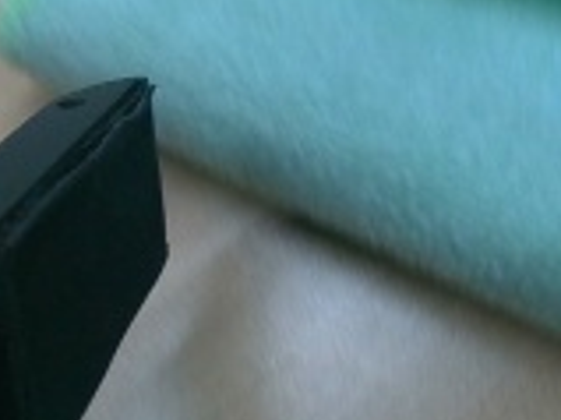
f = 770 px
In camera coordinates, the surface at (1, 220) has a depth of 7.1 cm.
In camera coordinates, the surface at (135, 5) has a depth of 12.4 cm.
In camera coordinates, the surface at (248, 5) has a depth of 13.2 cm.
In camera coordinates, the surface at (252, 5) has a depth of 13.2 cm.
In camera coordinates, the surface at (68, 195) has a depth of 7.8 cm.
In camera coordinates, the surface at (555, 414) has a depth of 11.0 cm.
